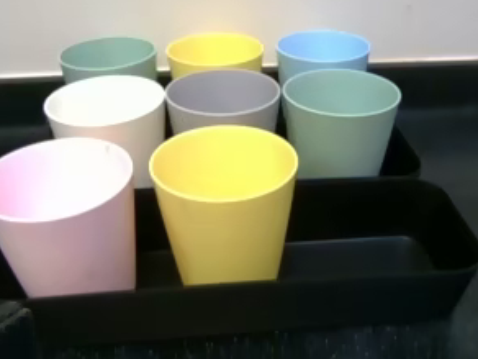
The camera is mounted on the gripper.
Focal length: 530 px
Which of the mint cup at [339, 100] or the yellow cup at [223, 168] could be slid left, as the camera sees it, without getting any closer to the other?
The yellow cup
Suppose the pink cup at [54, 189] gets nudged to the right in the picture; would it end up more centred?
Yes
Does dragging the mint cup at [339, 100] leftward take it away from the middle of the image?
No
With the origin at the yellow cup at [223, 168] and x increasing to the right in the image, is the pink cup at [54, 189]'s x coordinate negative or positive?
Negative
